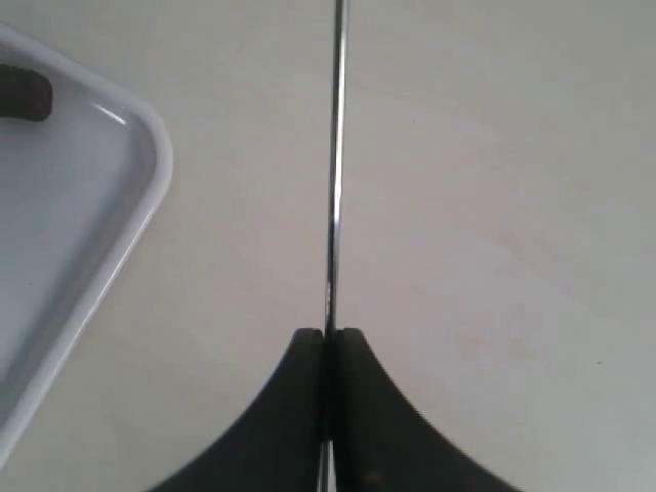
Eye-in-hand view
From the camera, how far is the surface at (150, 240)? Tell me briefly.
The depth is 20.0 centimeters.
How far is the surface at (601, 124) away from the surface at (150, 240)? Tell me briefly.
Best guess: 19.1 centimeters.
I'd like to know the distance between the surface at (593, 206) and the surface at (406, 287). Tell me briefly.
Roughly 8.4 centimeters in a straight line.
How far would I have to move to get from the surface at (224, 322) to the surface at (611, 163) in a straight line? Tell me briefly.
~16.9 centimeters
Depth estimate for the surface at (509, 412), please. Tell me briefly.
Roughly 19.3 centimeters.
How far does the camera sit from the surface at (406, 287)? Tell me briefly.
20.0 centimeters.
From where this photo was taken, how far away is the surface at (611, 163)? Tell me briefly.
The depth is 21.0 centimeters.
